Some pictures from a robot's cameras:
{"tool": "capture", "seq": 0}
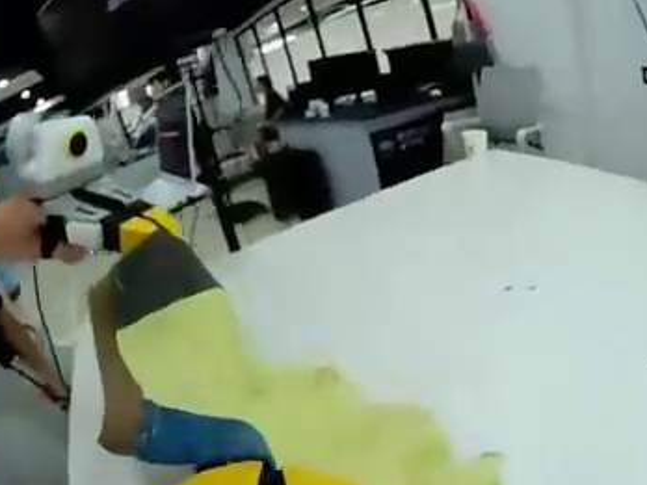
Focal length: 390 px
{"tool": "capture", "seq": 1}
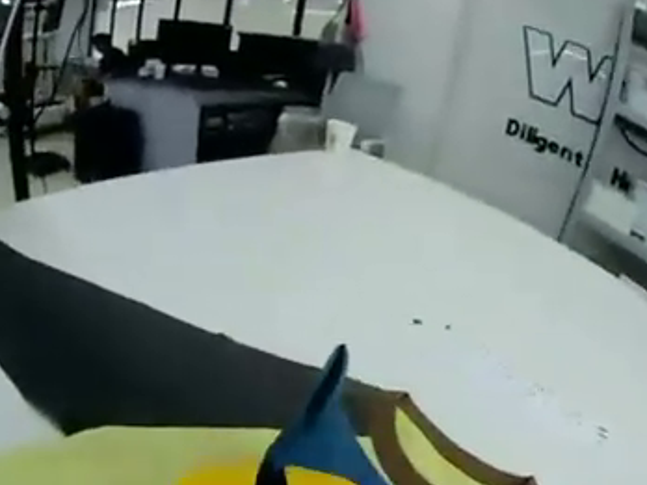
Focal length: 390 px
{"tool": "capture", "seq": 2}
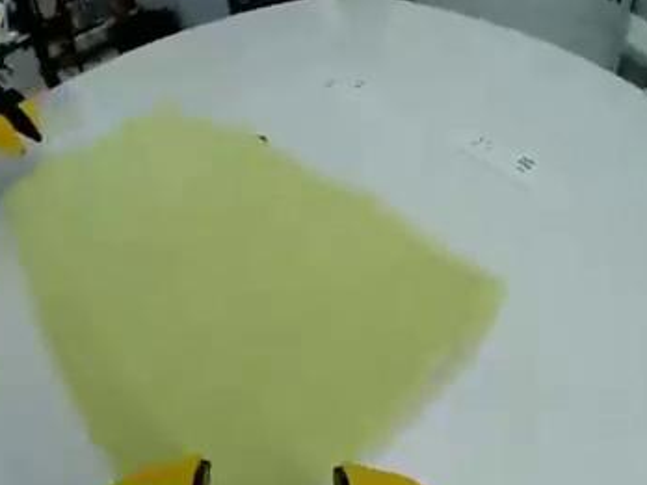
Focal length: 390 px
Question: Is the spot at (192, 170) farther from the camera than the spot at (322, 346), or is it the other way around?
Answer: spot at (192, 170)

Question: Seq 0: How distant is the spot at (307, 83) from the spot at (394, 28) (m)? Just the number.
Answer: 1.74

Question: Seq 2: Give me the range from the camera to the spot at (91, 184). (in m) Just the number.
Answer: 0.31

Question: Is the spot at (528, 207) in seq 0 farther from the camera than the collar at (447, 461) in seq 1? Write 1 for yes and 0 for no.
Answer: 1

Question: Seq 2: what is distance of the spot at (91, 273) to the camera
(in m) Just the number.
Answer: 0.23

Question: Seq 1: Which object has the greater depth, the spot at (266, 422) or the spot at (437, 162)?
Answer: spot at (437, 162)

